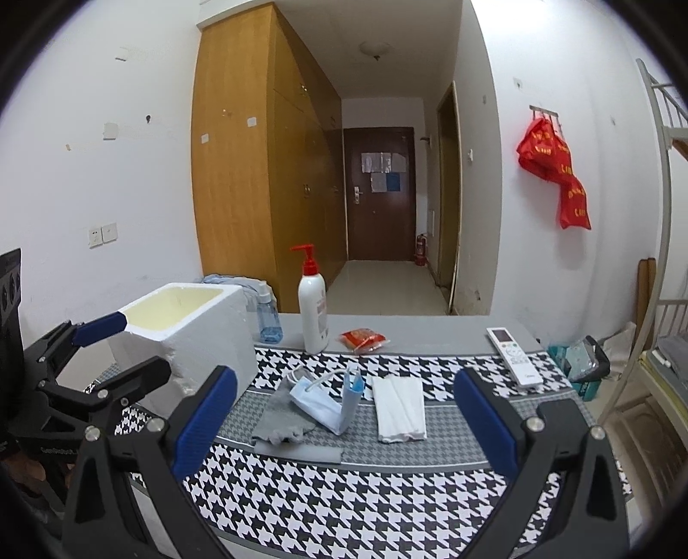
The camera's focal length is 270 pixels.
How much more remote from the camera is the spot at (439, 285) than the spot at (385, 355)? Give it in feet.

The offset in depth of the spot at (439, 285) relative to the spot at (385, 355) is 8.0 feet.

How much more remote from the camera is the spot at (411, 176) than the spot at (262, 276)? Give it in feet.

The offset in depth of the spot at (411, 176) relative to the spot at (262, 276) is 6.2 feet.

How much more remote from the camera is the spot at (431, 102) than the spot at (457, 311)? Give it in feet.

The offset in depth of the spot at (431, 102) relative to the spot at (457, 311) is 1.5 feet.

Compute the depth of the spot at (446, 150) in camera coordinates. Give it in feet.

The z-distance from the camera to the spot at (446, 150) is 7.6 feet.

